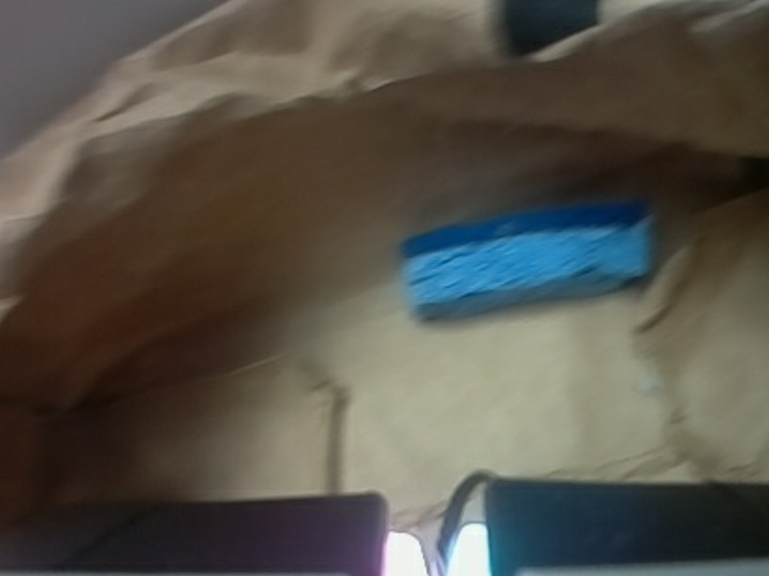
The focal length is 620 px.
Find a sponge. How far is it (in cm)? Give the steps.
Pixel: (552, 253)
Edges: (404, 279), (649, 238)
Apparent size = sqrt((649 - 404)^2 + (279 - 238)^2) = 248 px
True size: about 6.8 cm
Distance = focal length * true size / apparent size = 620 * 6.8 / 248 = 17.0 cm
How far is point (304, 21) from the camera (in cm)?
12.4
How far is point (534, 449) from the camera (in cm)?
18.1
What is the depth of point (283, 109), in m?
0.14
